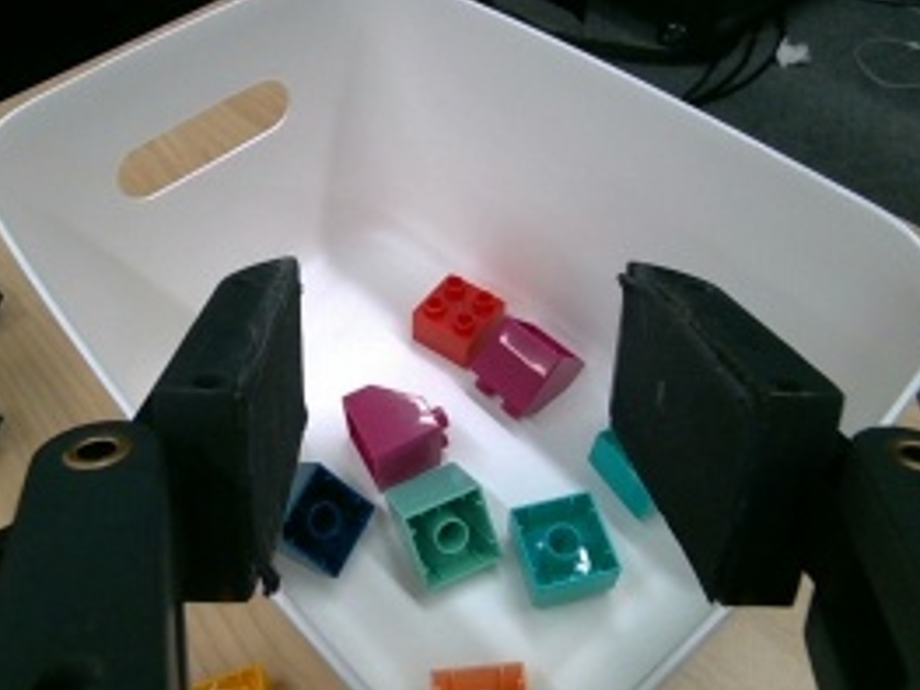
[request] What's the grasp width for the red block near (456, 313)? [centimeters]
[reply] Roughly 3.3cm.
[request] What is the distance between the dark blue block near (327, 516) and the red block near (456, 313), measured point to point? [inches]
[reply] About 4.2in, straight-line.
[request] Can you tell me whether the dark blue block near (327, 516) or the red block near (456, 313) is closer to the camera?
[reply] the dark blue block
